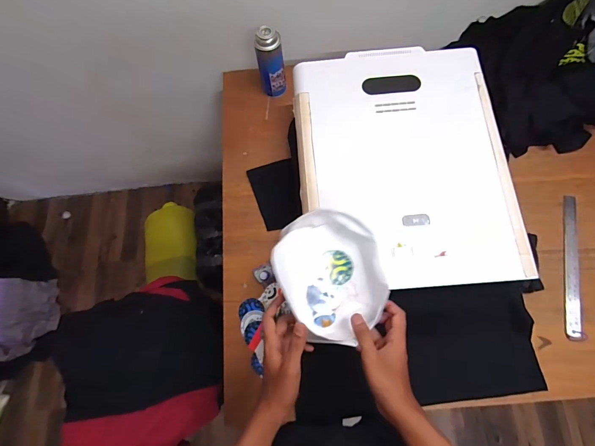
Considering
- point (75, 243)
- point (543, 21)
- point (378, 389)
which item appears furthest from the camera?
point (75, 243)

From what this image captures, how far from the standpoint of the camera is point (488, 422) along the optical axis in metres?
1.29

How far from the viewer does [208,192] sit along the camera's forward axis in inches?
55.64

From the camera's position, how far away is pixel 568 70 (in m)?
0.75

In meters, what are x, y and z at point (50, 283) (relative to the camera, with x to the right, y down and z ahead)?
(-1.176, 0.290, 1.528)

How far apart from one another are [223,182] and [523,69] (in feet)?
2.55

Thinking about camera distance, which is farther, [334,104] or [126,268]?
[126,268]

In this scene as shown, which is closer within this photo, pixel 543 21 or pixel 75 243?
pixel 543 21

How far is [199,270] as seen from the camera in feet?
4.37

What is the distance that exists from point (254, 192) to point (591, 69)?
2.798 feet

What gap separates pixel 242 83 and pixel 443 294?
75.5cm

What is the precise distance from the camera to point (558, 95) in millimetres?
710

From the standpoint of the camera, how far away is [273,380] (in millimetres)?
429

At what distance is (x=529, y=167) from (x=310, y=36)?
0.65m

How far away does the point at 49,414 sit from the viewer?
4.420ft

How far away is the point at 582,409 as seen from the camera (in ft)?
4.12

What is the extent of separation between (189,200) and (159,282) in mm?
787

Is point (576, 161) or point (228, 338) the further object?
point (576, 161)

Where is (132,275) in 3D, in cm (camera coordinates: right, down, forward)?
(-79.9, 25.5, 154.5)

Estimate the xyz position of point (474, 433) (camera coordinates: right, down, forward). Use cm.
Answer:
(71.5, 85.4, 127.8)

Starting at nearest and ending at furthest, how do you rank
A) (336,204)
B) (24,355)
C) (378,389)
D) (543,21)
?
(378,389)
(336,204)
(543,21)
(24,355)

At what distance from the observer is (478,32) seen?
2.733 feet

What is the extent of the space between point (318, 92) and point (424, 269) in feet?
1.36
